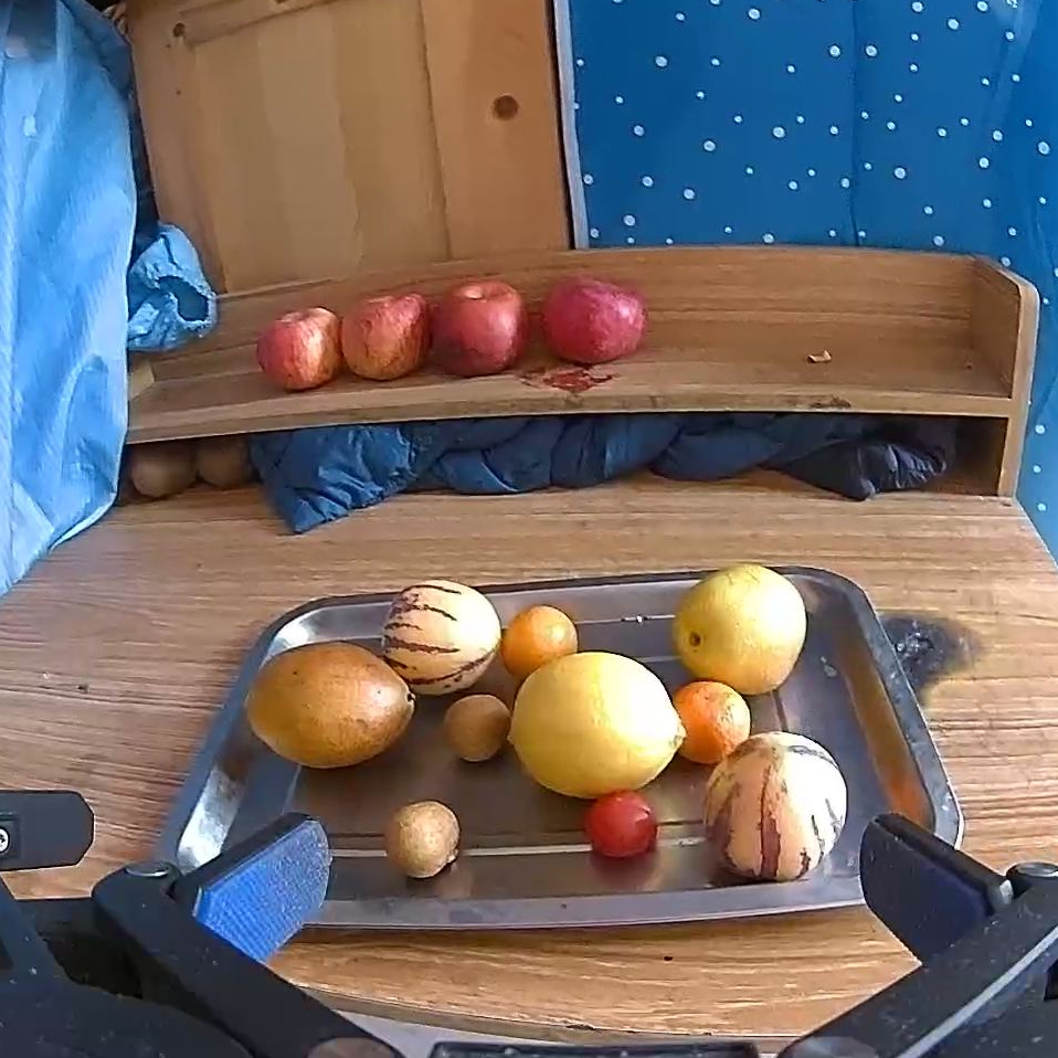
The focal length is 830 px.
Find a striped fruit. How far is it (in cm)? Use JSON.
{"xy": [440, 635], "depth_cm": 34.8}
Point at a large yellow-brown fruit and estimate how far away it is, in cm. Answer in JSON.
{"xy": [323, 706], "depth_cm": 31.2}
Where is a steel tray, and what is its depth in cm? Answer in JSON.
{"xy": [526, 870], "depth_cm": 29.0}
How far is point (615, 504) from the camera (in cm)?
51.4
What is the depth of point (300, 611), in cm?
41.7
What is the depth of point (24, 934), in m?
0.065
